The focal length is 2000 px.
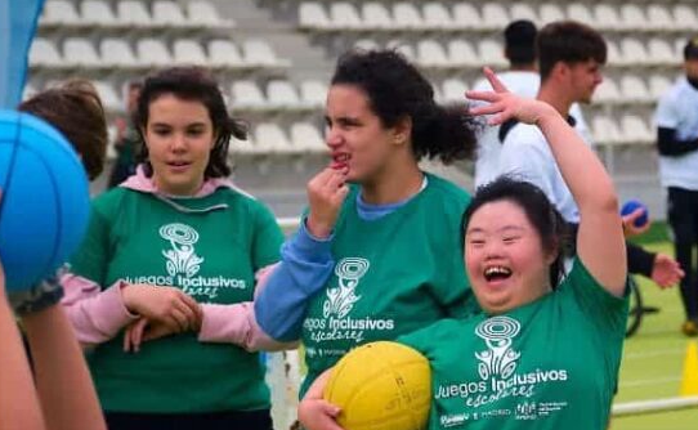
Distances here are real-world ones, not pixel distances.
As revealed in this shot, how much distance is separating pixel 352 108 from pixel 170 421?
94 centimetres

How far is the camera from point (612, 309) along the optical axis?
14.1 ft

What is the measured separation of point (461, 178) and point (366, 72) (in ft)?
42.7

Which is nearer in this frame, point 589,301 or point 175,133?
point 589,301

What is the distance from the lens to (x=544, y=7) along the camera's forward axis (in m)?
26.2

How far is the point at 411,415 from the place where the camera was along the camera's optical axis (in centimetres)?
432

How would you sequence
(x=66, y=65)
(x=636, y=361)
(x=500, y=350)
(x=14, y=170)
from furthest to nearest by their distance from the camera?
(x=66, y=65)
(x=636, y=361)
(x=500, y=350)
(x=14, y=170)

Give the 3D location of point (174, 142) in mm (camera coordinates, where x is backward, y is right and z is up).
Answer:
(-5206, -448, 187)

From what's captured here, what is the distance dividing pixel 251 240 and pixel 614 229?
1.43 m

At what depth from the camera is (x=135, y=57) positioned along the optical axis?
22.3 meters

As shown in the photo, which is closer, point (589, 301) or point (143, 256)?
point (589, 301)

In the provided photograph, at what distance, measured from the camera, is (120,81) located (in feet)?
72.9

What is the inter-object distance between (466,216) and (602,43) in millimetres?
3213

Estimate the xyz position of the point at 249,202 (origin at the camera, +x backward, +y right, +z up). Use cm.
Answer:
(-542, -27, 3)

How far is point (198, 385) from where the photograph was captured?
5179 millimetres

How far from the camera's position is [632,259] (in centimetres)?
836

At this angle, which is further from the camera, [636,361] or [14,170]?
[636,361]

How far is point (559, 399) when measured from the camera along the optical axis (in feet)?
13.7

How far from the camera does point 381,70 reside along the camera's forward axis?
4989 mm

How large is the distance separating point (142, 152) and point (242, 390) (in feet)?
3.20

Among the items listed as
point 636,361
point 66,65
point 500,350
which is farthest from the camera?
point 66,65

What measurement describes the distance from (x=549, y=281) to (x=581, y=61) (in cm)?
319

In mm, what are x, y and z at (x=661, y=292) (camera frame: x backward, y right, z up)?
(-19983, 3145, -783)
